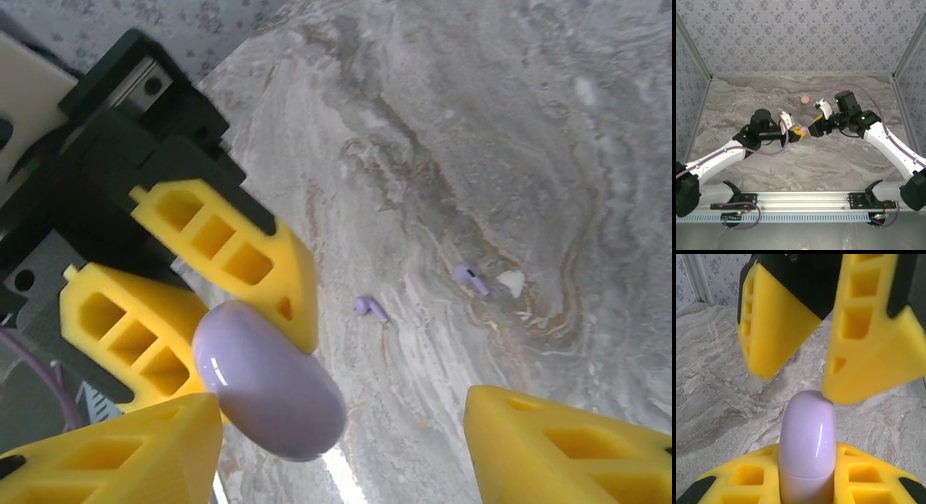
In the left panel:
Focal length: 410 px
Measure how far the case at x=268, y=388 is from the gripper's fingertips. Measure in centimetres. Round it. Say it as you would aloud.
two centimetres
